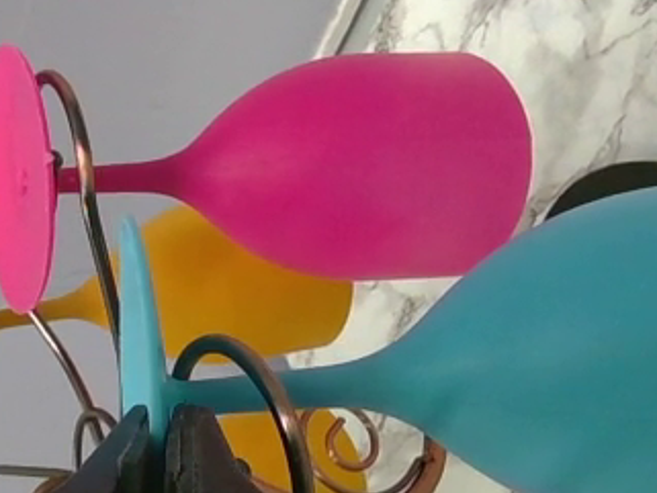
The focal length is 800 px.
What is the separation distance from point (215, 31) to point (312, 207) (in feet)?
1.250

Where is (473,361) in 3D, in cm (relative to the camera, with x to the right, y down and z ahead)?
(2.7, 2.2, 15.7)

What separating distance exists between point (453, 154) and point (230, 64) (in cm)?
39.4

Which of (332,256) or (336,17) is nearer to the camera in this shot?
(332,256)

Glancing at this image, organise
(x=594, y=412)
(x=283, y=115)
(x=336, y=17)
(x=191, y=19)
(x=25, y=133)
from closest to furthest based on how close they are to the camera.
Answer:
(x=594, y=412) → (x=25, y=133) → (x=283, y=115) → (x=191, y=19) → (x=336, y=17)

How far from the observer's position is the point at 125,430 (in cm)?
11.9

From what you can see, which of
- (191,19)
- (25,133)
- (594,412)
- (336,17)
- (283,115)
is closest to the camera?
(594,412)

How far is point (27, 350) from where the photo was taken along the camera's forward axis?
0.671 metres

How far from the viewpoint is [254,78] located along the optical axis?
0.656m

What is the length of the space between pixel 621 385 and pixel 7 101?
0.568 ft

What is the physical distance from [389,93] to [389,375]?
0.134 meters

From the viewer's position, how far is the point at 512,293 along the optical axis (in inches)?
6.38

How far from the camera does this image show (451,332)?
161 mm

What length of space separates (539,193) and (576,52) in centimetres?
8.1

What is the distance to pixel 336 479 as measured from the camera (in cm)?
29.2

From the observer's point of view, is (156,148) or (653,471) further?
(156,148)

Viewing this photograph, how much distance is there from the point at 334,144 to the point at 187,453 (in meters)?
0.160

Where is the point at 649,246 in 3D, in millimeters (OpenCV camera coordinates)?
(60, 0, 163)

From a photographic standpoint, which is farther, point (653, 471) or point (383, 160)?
point (383, 160)

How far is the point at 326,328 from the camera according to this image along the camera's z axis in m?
0.364

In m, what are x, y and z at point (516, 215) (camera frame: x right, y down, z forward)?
(0.064, -0.010, 0.294)

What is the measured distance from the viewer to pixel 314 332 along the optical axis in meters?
0.360

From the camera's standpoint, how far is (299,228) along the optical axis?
261 millimetres
